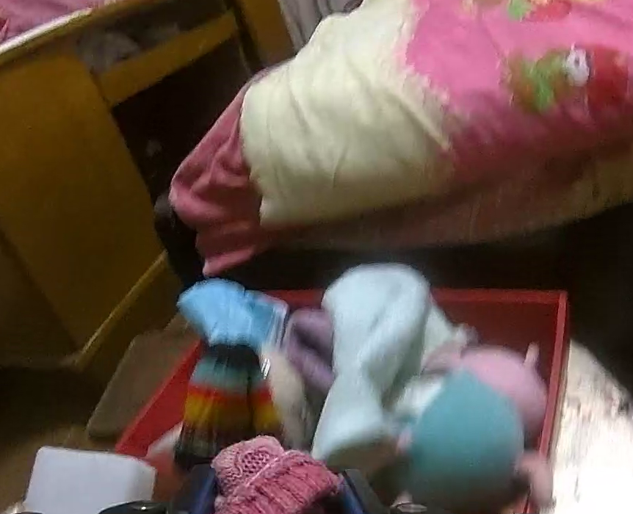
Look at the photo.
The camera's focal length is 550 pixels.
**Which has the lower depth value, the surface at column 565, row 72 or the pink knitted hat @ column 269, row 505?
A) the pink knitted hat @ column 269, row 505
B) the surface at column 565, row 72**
A

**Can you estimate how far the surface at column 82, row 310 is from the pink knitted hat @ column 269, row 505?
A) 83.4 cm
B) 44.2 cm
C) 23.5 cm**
A

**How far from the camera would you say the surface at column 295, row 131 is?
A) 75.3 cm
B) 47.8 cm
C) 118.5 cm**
B

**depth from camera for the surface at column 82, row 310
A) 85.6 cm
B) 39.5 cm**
A

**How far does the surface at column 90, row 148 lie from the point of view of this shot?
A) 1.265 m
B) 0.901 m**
B

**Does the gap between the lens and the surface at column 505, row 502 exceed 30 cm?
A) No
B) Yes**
A

